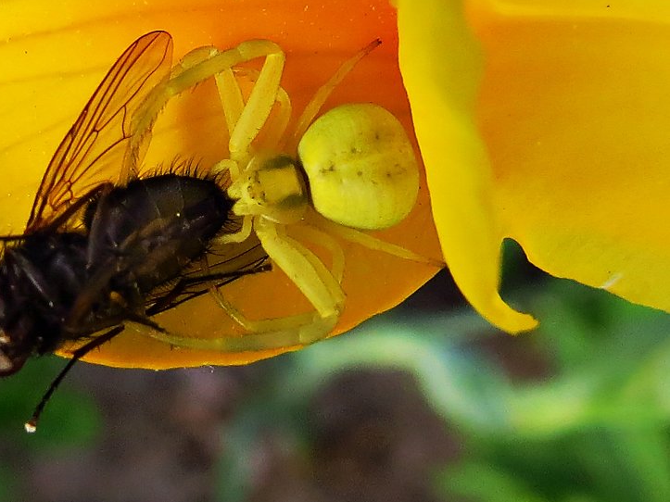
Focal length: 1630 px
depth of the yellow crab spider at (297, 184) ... 4.9 cm.
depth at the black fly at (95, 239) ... 5.1 cm.
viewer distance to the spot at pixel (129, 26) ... 4.9 cm.
